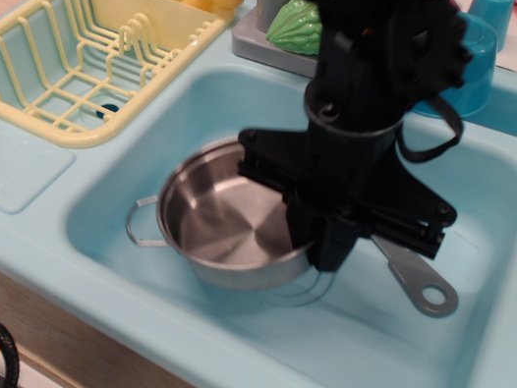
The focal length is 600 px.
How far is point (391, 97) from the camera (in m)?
0.217
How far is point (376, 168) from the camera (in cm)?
27.3
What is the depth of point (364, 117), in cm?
22.7
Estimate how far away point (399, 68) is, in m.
0.202
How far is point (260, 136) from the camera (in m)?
0.289
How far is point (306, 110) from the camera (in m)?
0.240
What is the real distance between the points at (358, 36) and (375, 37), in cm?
0.6
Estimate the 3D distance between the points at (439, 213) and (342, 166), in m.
0.046
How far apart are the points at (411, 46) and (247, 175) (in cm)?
12.7
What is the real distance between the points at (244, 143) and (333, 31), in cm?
8.6
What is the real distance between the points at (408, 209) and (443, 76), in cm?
6.4
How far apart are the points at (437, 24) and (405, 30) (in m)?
0.015
